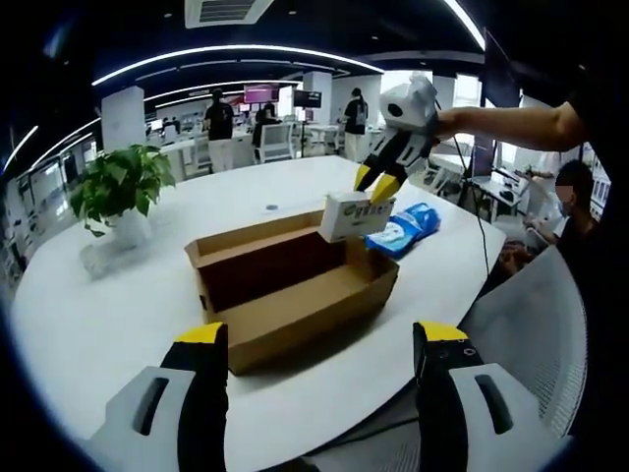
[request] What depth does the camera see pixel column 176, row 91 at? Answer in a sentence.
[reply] In camera coordinates, pixel column 176, row 91 has a depth of 3.95m.
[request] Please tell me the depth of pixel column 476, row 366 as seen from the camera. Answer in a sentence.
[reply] The camera is separated from pixel column 476, row 366 by 0.06m.
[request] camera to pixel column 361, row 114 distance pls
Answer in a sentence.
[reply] Pixel column 361, row 114 has a depth from the camera of 3.31m.
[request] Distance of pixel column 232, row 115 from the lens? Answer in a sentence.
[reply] Looking through the camera, pixel column 232, row 115 is about 2.32m away.
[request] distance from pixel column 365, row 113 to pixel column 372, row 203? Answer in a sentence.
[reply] From pixel column 365, row 113 to pixel column 372, row 203 it is 3.84m.
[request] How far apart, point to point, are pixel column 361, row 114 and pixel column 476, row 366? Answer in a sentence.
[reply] The 3D distance between pixel column 361, row 114 and pixel column 476, row 366 comes to 4.00m.
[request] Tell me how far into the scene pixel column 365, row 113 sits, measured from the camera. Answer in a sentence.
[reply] Pixel column 365, row 113 lies at roughly 3.34m from the camera.
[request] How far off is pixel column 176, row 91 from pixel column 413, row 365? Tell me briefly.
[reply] Straight-line distance, pixel column 413, row 365 to pixel column 176, row 91: 7.36m.
